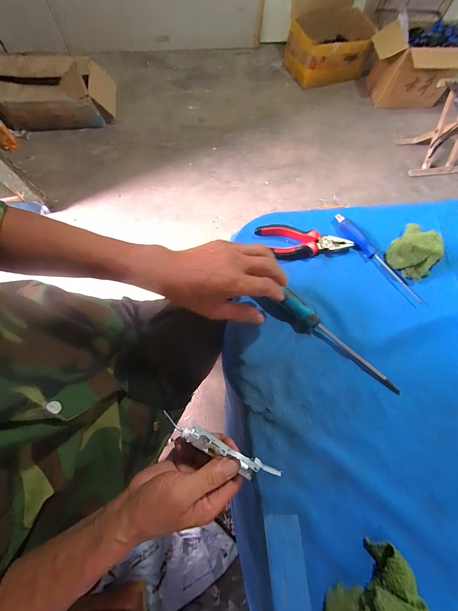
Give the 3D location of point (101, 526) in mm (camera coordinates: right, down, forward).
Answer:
(-131, 225, 237)

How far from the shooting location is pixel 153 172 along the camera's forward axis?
48.28 inches

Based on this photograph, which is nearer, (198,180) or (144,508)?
(144,508)

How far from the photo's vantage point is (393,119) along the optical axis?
1.386m

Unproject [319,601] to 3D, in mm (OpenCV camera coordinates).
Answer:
(99, 324, 254)

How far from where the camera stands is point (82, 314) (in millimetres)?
388

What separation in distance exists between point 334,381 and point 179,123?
157.9 centimetres

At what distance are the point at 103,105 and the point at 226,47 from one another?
1018 millimetres

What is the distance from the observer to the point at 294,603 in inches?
10.06

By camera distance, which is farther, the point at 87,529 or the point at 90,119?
the point at 90,119

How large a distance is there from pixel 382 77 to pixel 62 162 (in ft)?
6.000

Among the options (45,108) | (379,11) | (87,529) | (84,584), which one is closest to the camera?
(84,584)

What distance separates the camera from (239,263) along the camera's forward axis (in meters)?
0.254

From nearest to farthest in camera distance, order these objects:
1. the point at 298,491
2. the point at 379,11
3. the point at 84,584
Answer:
1. the point at 84,584
2. the point at 298,491
3. the point at 379,11

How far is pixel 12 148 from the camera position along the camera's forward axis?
4.036 feet

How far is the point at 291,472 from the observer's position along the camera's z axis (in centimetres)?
29.3

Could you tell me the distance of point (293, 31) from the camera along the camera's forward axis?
1.454 m

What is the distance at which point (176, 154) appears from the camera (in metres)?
1.249

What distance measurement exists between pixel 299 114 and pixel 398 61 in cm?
53.6

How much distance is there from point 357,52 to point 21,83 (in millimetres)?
1837

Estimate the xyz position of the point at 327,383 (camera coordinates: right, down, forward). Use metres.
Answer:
(0.138, 0.110, 0.325)

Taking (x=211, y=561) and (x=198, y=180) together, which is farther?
(x=198, y=180)

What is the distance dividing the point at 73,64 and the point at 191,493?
1742mm
